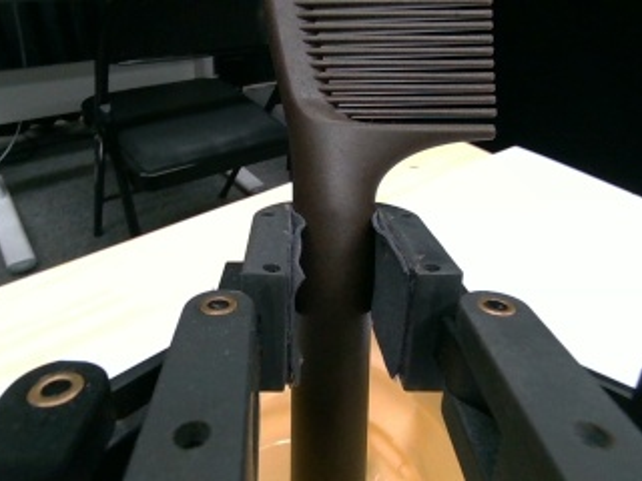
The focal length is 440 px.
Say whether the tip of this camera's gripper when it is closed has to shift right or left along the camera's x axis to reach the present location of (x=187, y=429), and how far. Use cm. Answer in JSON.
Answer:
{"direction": "left", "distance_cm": 2.1}

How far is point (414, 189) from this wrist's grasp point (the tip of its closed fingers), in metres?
0.30

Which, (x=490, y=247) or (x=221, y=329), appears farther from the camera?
(x=490, y=247)

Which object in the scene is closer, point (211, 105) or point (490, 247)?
point (490, 247)

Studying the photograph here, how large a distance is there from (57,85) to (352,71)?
149.1cm

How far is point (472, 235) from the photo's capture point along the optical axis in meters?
0.35

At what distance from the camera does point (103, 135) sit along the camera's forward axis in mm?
829

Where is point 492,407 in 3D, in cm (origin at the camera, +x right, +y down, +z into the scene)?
(2.4, 2.4, 6.2)

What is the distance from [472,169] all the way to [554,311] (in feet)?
0.62

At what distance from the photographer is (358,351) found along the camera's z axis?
0.341ft

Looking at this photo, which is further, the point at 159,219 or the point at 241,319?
the point at 159,219

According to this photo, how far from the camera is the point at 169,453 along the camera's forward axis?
1.83 inches

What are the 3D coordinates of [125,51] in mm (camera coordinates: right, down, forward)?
(-323, -313, 703)

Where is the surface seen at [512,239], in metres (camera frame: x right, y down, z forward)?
(0.152, -0.001, 0.351)

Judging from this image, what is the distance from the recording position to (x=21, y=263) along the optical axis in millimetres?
1113

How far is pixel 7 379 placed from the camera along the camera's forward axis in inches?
8.98

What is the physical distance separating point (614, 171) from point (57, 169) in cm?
169.7

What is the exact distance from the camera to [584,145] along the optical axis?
1.00 metres

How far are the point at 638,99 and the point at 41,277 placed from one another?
1.07 meters

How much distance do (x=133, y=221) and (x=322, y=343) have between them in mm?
904

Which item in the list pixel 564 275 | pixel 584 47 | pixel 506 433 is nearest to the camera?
pixel 506 433

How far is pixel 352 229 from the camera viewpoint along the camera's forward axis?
10.0cm

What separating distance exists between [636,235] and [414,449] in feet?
1.07

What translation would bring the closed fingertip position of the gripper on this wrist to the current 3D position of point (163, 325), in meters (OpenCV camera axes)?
(-0.094, 0.046, 0.131)

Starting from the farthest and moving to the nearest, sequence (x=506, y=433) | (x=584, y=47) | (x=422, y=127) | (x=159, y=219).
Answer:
(x=159, y=219) > (x=584, y=47) > (x=422, y=127) > (x=506, y=433)

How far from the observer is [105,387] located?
0.06m

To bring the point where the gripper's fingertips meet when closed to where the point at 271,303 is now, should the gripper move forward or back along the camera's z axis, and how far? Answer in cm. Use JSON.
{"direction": "back", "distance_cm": 3.4}
